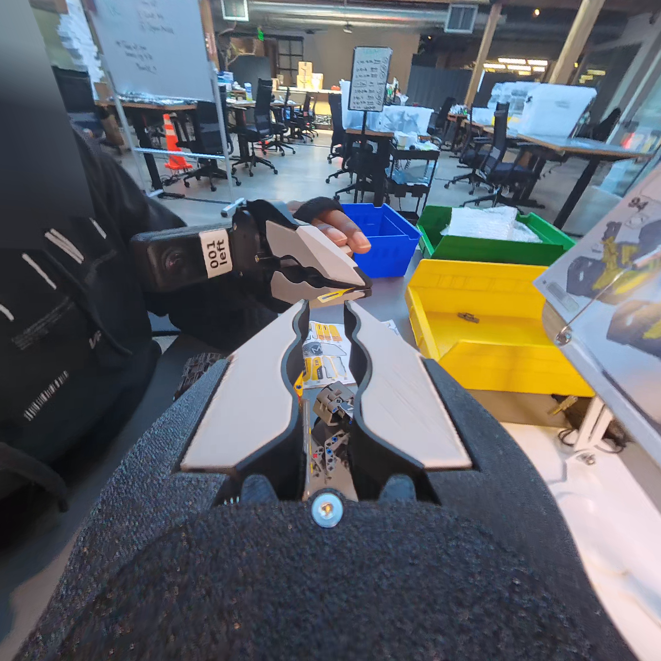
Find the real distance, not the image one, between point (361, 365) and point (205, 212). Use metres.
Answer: 3.24 m
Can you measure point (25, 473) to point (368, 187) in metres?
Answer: 3.47 m
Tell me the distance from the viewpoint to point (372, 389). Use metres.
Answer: 0.08 m
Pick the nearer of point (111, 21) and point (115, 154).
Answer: point (111, 21)
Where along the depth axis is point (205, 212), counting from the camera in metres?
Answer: 2.82 m
